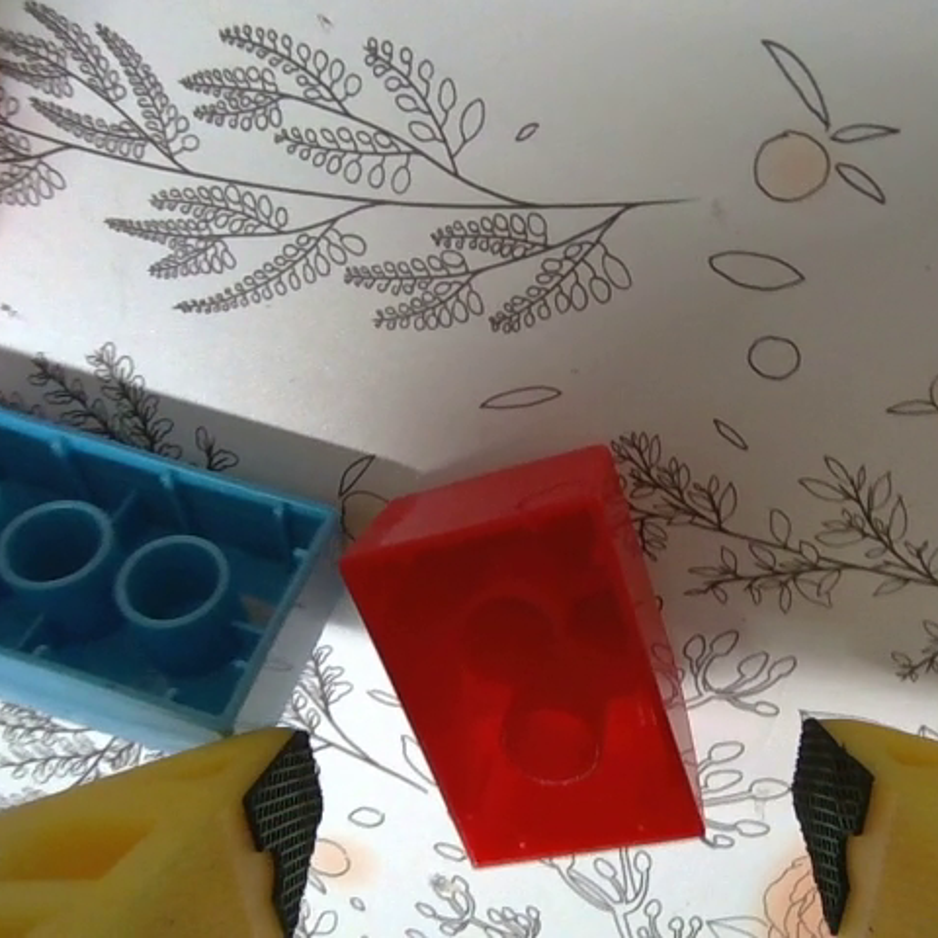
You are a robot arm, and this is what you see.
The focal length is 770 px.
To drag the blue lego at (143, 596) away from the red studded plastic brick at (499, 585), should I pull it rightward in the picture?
No.
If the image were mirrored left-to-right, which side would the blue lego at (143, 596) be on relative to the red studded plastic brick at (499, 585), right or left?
Right.
